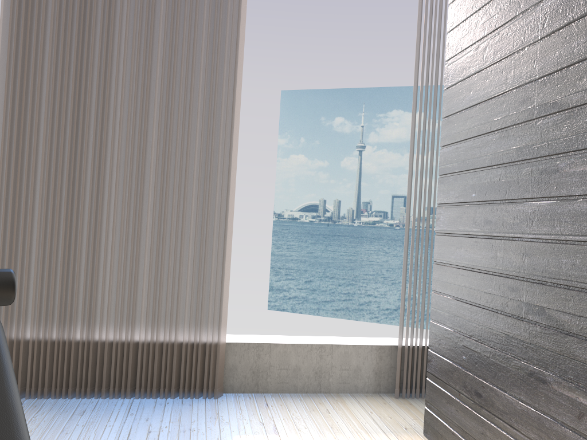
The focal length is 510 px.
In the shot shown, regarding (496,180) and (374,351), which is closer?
(496,180)

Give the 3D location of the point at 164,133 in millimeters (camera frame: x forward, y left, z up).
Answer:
(2471, 628, 422)

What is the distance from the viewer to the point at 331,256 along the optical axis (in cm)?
3251

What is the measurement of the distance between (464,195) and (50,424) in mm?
1925

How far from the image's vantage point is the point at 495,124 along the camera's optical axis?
1821mm

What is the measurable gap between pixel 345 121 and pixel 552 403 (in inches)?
1255

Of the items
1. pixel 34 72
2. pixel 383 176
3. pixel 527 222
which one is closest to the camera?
pixel 527 222

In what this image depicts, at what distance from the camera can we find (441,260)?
216cm

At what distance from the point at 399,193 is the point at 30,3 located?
29859 millimetres

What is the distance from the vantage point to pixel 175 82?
248 centimetres

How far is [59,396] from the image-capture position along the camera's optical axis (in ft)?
7.85

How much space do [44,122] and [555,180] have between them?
7.04 ft

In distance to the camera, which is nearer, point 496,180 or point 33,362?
point 496,180

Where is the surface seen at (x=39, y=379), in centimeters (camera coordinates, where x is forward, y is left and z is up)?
(237, 118, -74)

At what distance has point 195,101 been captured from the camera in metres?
2.52

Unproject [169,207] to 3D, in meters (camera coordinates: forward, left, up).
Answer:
(2.49, 0.61, 0.06)

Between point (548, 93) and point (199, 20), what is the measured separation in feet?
5.52

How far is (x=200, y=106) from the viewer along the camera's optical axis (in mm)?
2501

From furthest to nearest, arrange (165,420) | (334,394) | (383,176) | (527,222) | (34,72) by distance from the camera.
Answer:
(383,176) > (334,394) > (34,72) > (165,420) > (527,222)

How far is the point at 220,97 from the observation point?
2554 mm

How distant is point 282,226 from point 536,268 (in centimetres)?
3219

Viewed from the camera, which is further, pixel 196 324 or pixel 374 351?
pixel 374 351

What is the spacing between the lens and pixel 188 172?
249 cm
